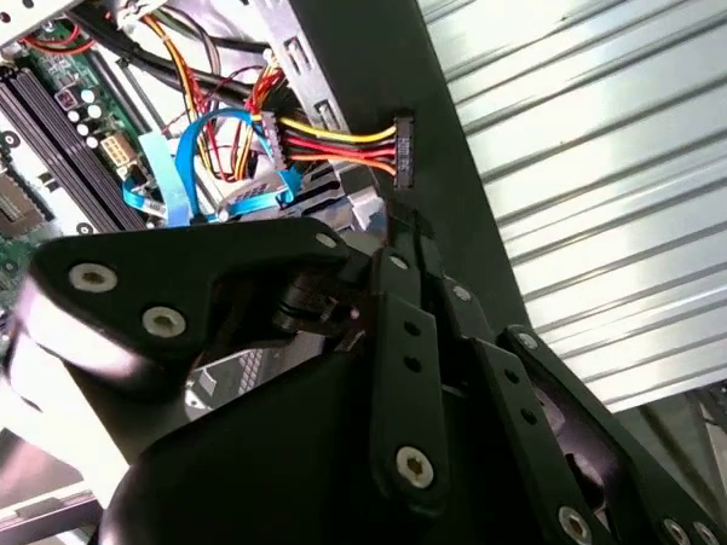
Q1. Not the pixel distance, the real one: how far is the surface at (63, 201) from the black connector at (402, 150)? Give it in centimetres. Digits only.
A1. 29.9

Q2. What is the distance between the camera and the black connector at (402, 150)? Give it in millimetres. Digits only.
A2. 157

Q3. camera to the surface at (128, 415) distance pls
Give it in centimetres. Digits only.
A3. 6.9

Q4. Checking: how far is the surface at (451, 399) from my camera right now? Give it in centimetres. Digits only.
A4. 9.3

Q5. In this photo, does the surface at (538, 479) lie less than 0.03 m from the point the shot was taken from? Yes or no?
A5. no

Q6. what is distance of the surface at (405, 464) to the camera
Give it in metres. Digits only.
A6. 0.064

